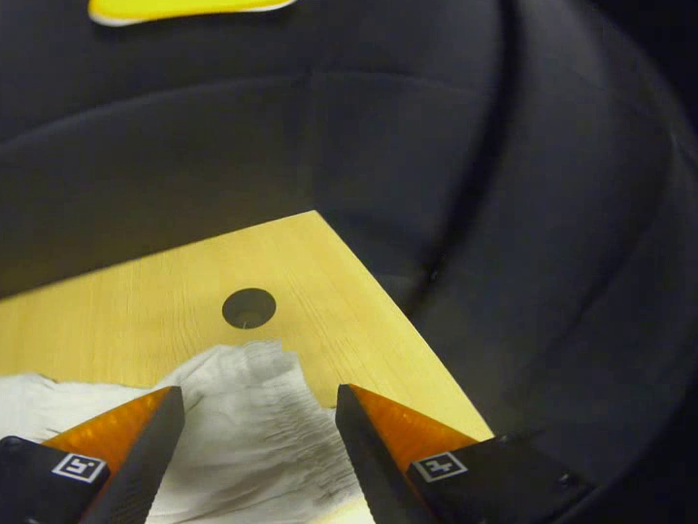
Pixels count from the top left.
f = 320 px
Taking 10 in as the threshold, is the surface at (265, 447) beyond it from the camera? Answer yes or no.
no
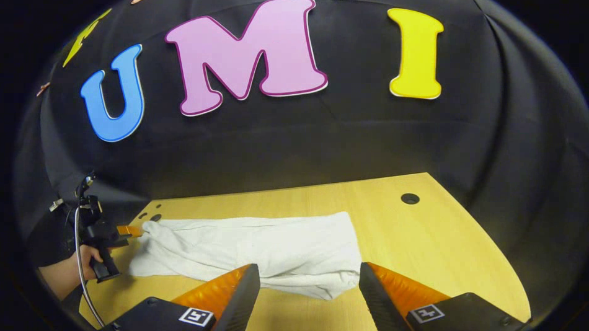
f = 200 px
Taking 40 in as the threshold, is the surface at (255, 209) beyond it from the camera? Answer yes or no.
no
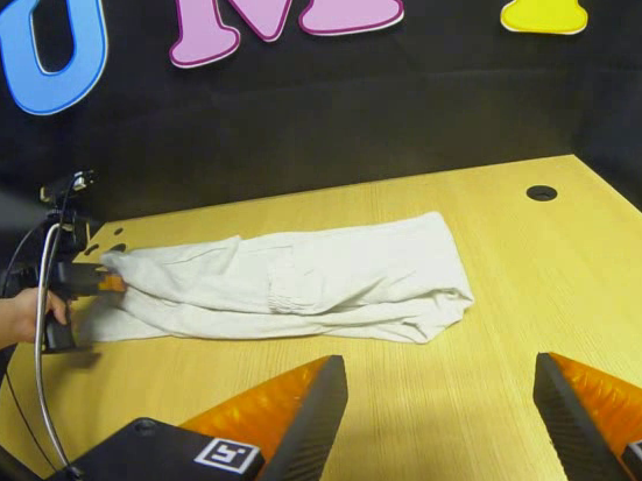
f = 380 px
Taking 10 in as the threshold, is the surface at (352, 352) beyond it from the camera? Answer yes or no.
yes
